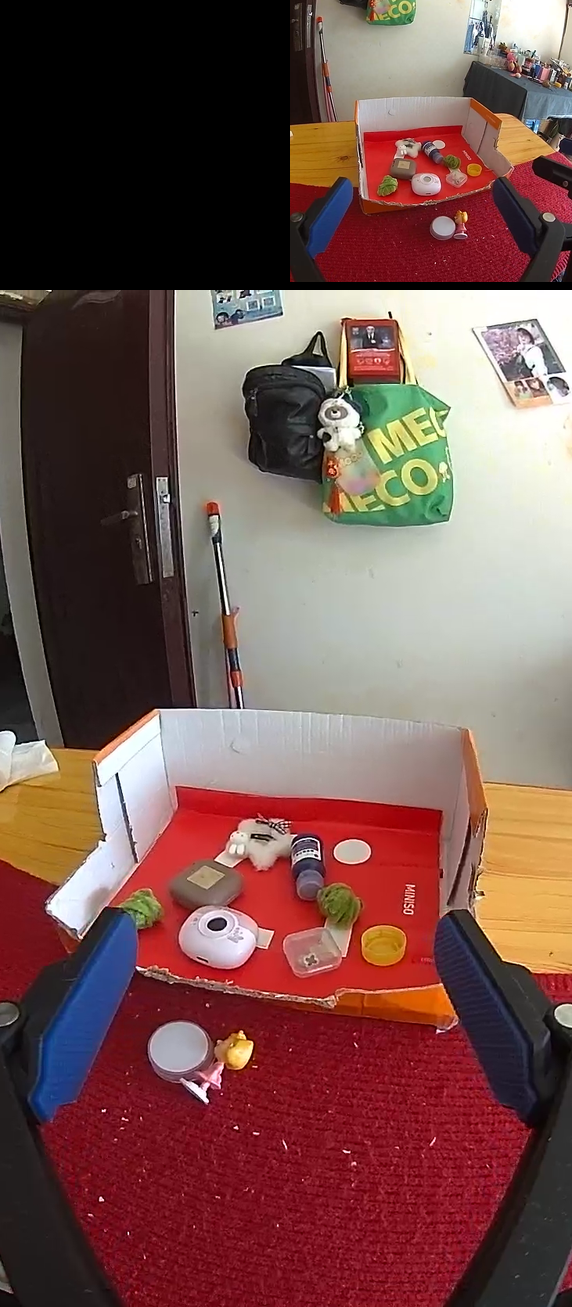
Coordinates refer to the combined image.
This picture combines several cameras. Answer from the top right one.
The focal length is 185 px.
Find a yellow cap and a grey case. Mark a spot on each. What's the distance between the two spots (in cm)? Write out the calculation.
Yellow cap: at (474, 169), depth: about 36.8 cm
Grey case: at (403, 169), depth: about 34.2 cm
Offset in the image plane: about 14.6 cm
Depth offset = 36.8 - 34.2 = 2.6 cm
Distance = sqrt(offset in the image plane^2 + depth offset^2) = sqrt(14.6^2 + 2.6^2) = 14.8 cm
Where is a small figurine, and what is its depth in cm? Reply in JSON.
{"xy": [461, 224], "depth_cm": 25.4}
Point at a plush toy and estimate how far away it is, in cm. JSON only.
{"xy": [407, 147], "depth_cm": 41.4}
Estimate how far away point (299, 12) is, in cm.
63.8
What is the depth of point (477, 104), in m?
0.428
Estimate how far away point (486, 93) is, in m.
1.290
